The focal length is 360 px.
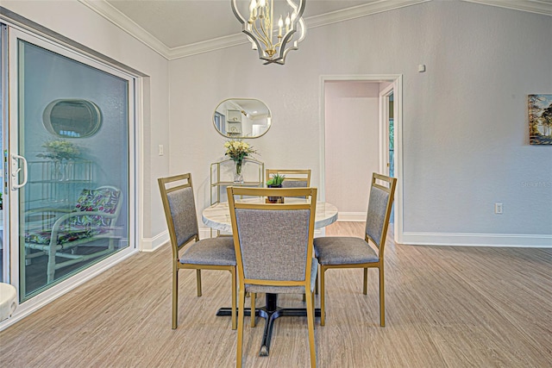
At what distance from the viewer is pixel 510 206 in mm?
4141

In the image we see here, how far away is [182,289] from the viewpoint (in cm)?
285

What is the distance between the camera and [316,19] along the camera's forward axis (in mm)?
4238

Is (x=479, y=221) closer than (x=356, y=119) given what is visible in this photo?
Yes

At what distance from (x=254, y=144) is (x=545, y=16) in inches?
141

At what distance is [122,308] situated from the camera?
248 centimetres

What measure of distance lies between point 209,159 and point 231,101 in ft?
2.54

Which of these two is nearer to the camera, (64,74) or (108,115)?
(64,74)

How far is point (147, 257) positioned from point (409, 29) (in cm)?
390

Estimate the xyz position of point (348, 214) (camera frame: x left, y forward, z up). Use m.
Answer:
(-1.17, 5.74, -0.49)

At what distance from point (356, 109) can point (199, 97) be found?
8.30 feet

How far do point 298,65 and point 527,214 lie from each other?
3.18m

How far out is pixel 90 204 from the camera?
10.3ft

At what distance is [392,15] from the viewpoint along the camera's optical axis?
4.19 metres

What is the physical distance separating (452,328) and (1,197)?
2907 mm

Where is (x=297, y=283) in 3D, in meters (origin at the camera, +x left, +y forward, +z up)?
(-0.10, 1.73, -0.48)

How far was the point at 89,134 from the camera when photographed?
3062mm

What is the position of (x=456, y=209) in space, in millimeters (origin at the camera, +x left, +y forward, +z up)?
(-2128, 4207, -305)

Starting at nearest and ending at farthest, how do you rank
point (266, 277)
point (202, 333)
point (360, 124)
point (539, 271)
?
point (266, 277)
point (202, 333)
point (539, 271)
point (360, 124)

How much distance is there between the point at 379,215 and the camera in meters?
2.30

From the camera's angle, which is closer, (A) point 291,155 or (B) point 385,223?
(B) point 385,223

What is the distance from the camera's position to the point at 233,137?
4457 mm

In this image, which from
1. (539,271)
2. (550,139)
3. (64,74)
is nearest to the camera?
(64,74)
